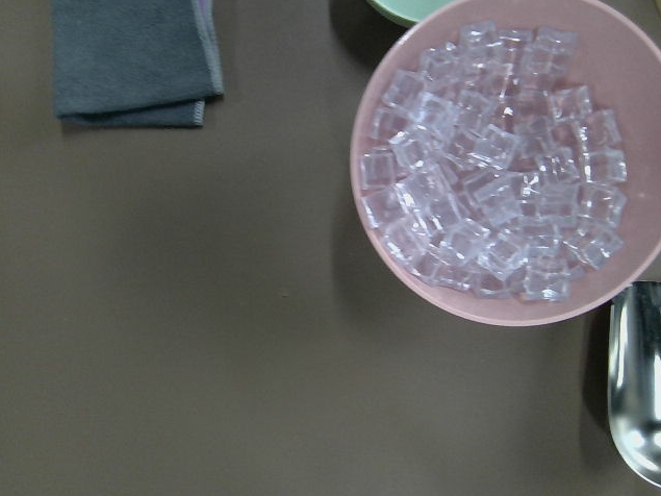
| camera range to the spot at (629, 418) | 346 mm |
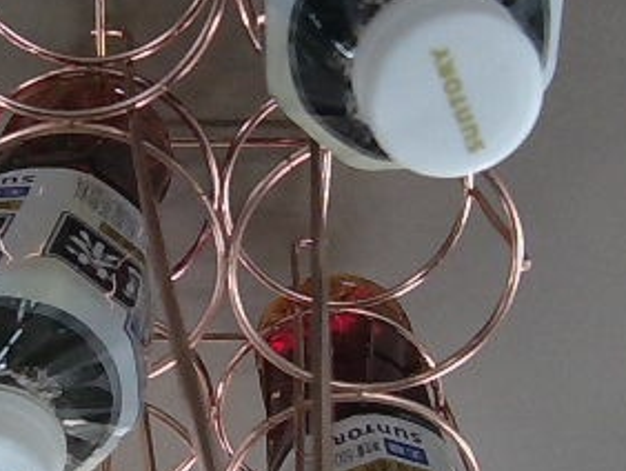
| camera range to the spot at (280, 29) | 239 mm |
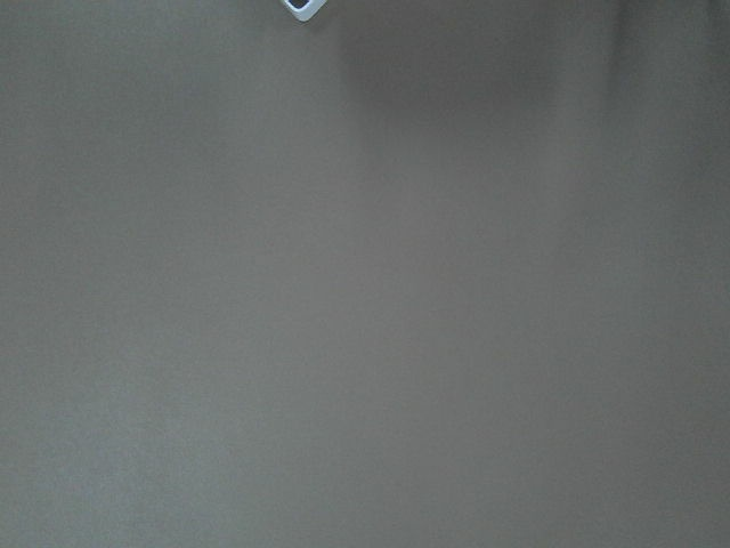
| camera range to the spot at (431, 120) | 294 mm |
